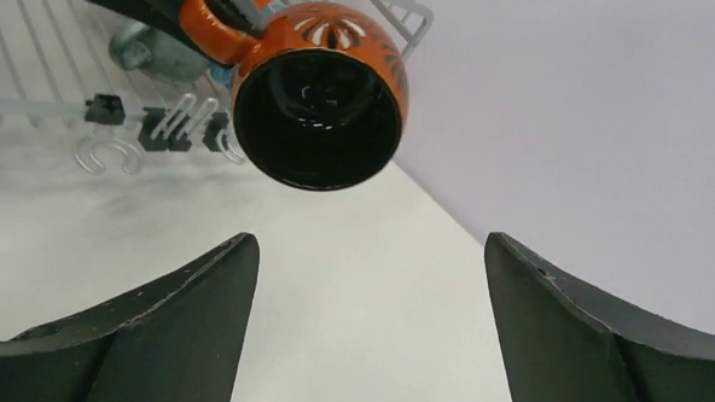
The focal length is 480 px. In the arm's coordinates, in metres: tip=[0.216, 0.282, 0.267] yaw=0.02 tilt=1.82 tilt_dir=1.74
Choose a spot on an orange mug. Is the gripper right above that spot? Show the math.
Orange mug: at (319, 86)
Spot straight below the gripper: below the picture
Gap right in the picture ≈ -0.027 m
Gap up in the picture ≈ 0.099 m
Picture right, in the arm's axes = (cos(yaw), sin(yaw)) = (cos(0.02), sin(0.02)) = (1.000, 0.020)
Picture up, in the arm's axes = (-sin(yaw), cos(yaw)) = (-0.020, 1.000)
Move = gap right × picture right + gap up × picture up = -0.027 × (1.000, 0.020) + 0.099 × (-0.020, 1.000) = (-0.029, 0.098) m
New position = tip + move = (0.216, 0.282) + (-0.029, 0.098) = (0.187, 0.380) m
Distance to move = √((-0.029)² + 0.098²) = 0.102 m
Lined up (within 0.02 m)? 0.102 ≥ 0.02, so no
